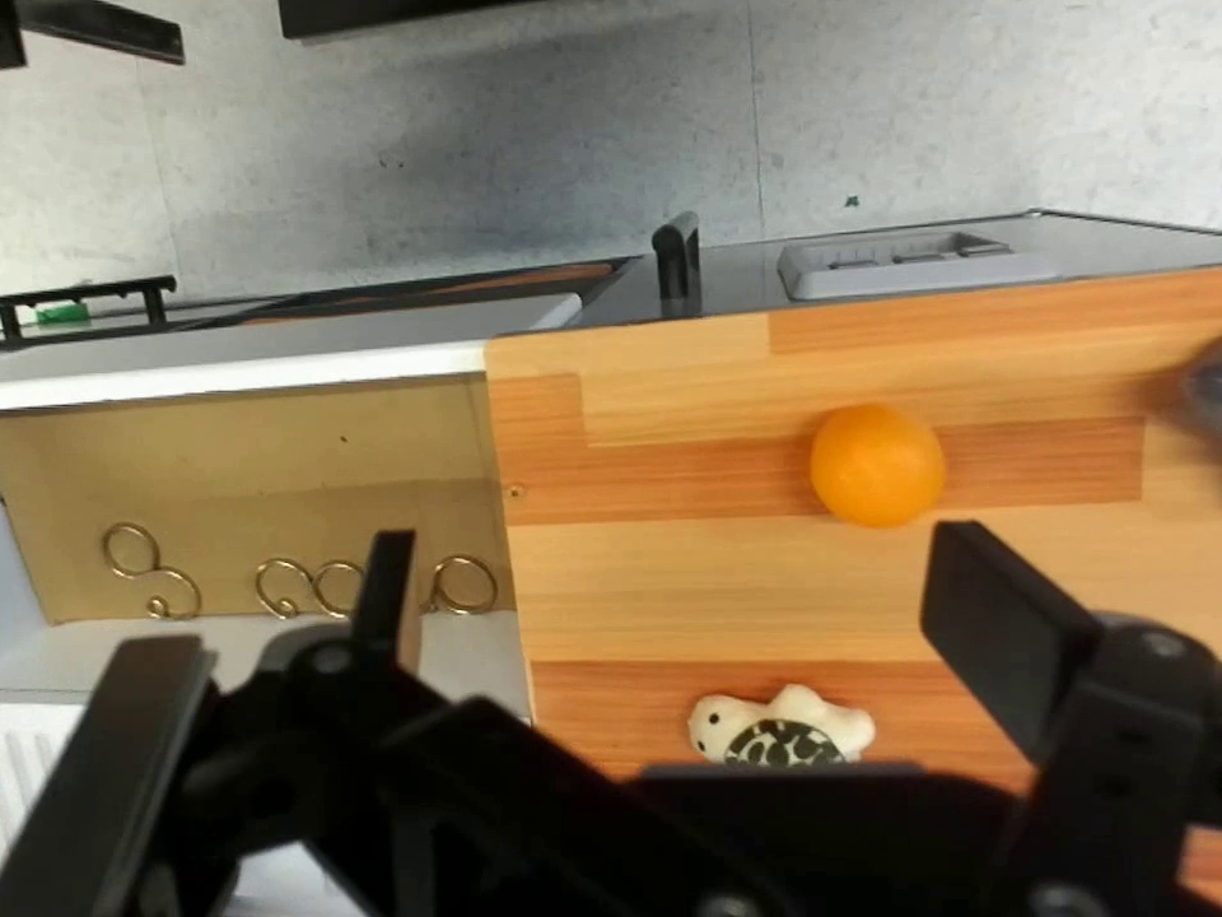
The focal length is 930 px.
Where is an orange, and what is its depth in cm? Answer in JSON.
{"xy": [873, 460], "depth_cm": 31.8}
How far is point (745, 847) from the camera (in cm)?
8.1
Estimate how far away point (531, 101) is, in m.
0.844
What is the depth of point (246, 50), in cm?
88.9
